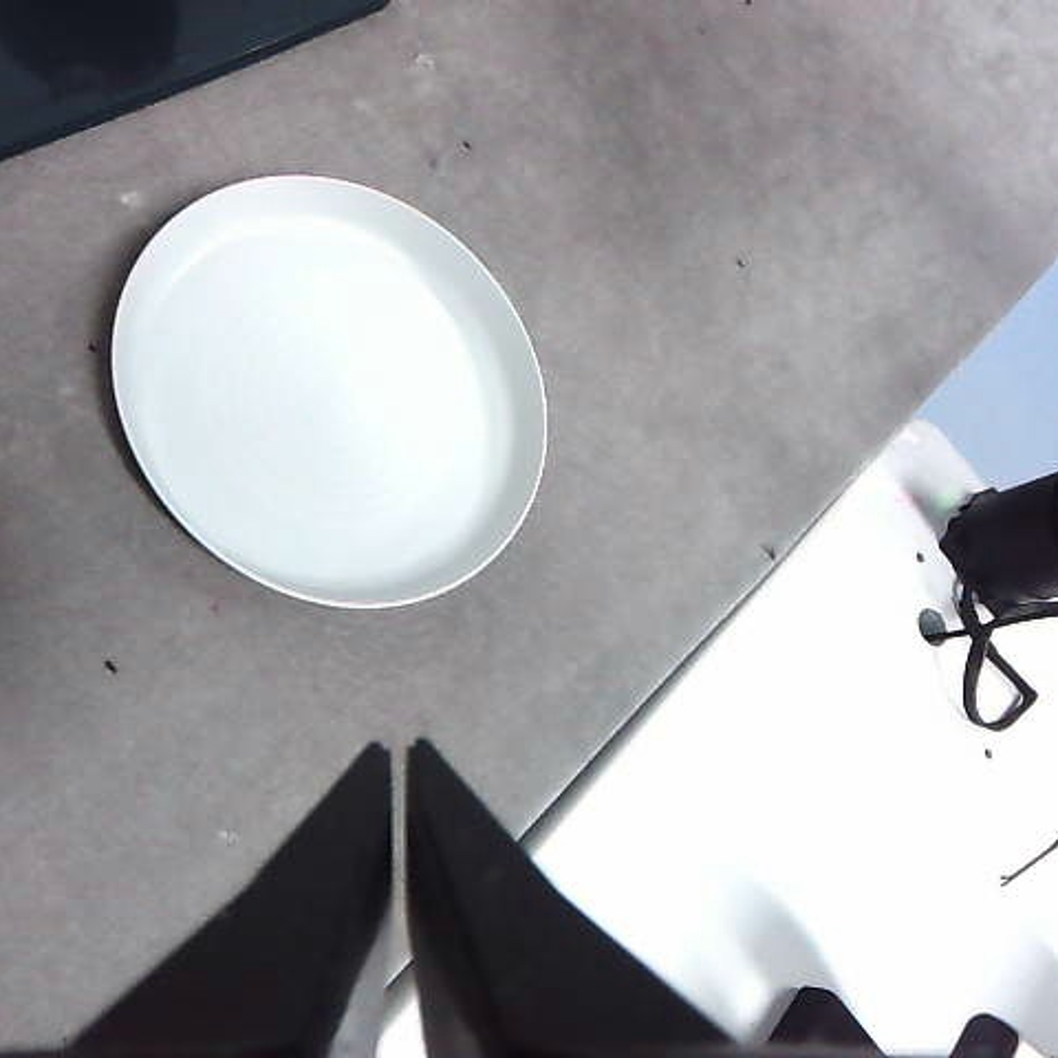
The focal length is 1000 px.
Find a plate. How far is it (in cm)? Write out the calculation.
Location: (329, 391)
Edges: (163, 226), (495, 558)
Apparent span = √((495 − 163)² + (558 − 226)²) = 470 px
Physical span ≈ 19.0 cm
Depth = focal length × physical span ÷ apparent span = 1000 × 19.0 ÷ 470 = 40.4 cm
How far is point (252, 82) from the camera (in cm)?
45.2
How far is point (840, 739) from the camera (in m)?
0.483
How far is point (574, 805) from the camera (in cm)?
41.9
